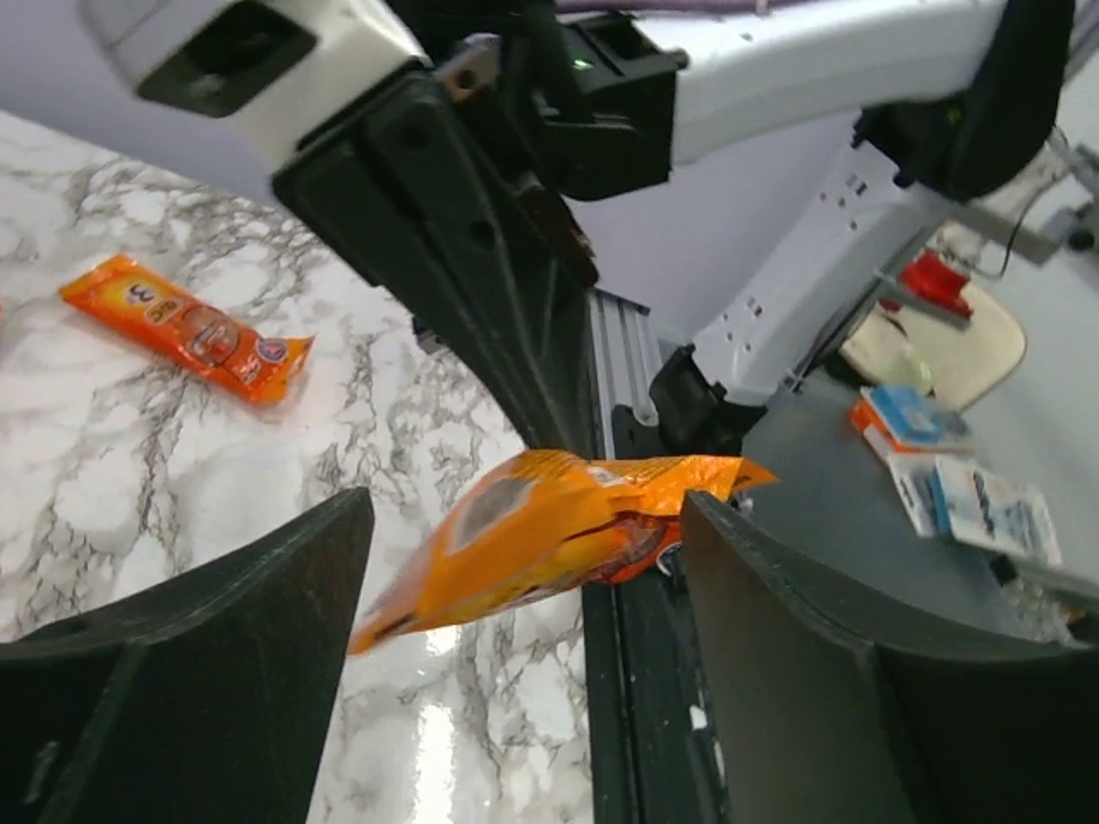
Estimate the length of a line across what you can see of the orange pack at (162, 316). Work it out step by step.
Physical size ≈ 17.2 cm
Edges: (77, 279), (293, 375)
Apparent size = √((293 - 77)² + (375 - 279)²) = 236 px
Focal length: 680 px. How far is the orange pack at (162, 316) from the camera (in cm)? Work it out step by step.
Depth = focal length × physical size / apparent size = 680 × 17.2 / 236 = 49.6 cm
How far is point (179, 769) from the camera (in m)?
0.074
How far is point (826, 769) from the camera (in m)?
0.073
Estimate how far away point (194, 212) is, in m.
0.643
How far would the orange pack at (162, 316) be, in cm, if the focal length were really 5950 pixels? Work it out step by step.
Depth = focal length × physical size / apparent size = 5950 × 17.2 / 236 = 433.6 cm
